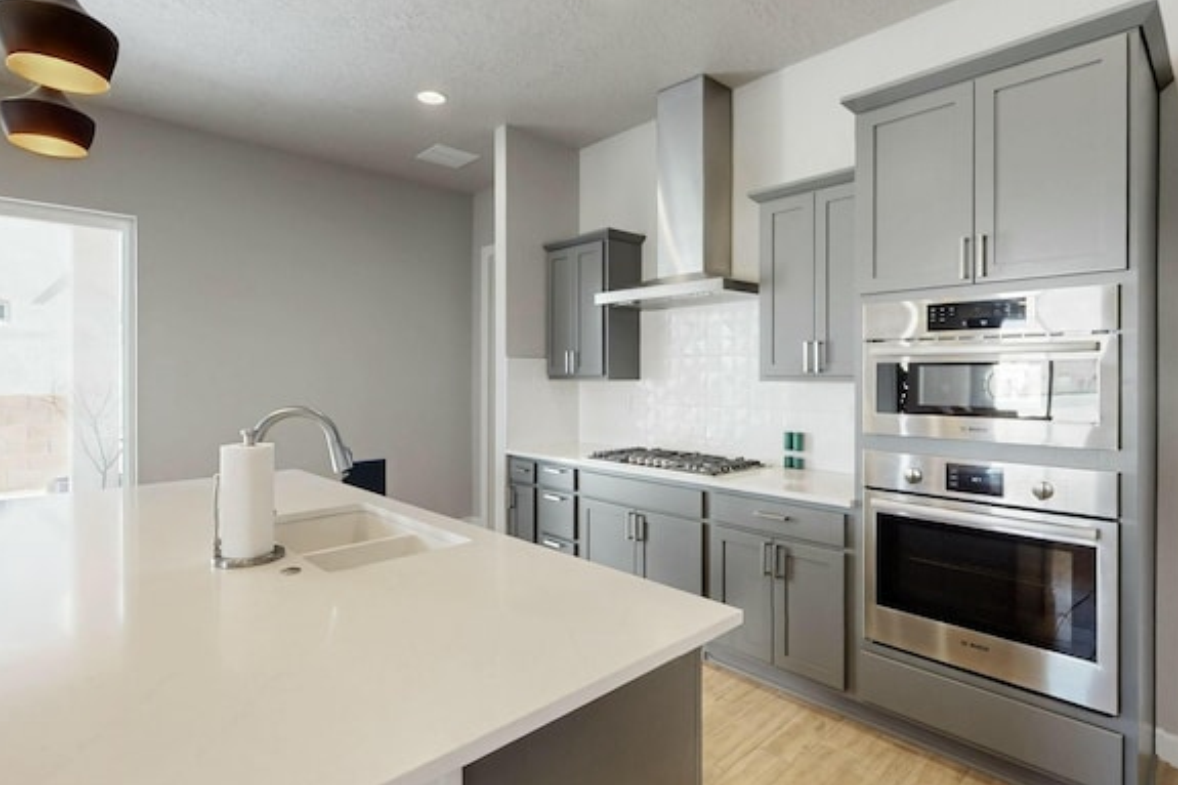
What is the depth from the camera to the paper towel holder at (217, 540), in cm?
151.9
